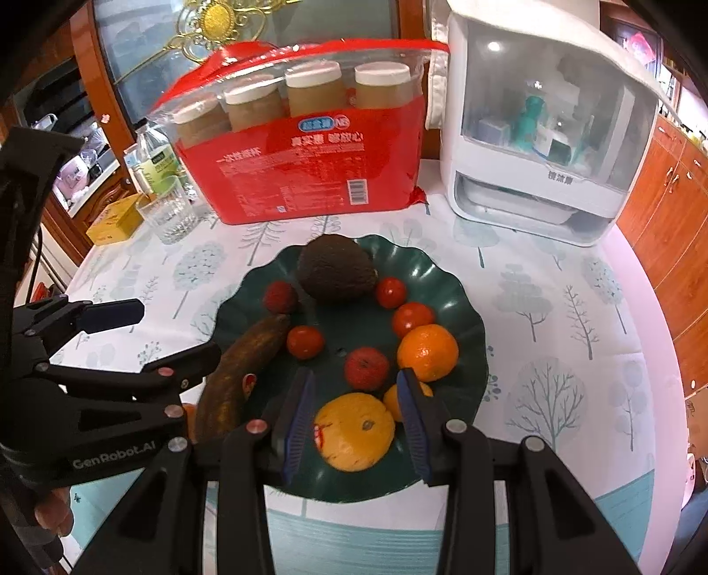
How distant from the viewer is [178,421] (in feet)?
0.239

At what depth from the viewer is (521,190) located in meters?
0.233

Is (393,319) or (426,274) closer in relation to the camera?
(393,319)

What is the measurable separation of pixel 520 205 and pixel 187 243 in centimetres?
46.9

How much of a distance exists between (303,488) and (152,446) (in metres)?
0.124

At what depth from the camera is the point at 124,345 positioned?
25.8 centimetres

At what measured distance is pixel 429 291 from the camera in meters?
0.243

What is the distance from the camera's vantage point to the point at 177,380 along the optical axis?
0.099 m

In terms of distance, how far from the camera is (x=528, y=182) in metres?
0.222

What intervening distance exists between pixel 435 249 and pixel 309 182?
16.4 cm

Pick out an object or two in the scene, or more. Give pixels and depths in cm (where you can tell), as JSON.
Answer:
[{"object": "green plate", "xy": [460, 283]}, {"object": "stickered orange", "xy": [354, 431], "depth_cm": 14.8}]

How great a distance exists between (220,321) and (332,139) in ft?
0.694

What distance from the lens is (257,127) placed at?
21.6 cm

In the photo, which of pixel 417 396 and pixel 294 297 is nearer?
pixel 417 396

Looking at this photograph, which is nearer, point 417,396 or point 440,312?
point 417,396

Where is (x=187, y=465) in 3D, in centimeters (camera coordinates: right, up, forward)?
(-4.8, -4.6, 5.6)

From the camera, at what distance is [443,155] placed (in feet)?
0.968

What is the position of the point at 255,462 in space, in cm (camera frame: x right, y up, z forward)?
(-2.8, -4.5, 6.3)
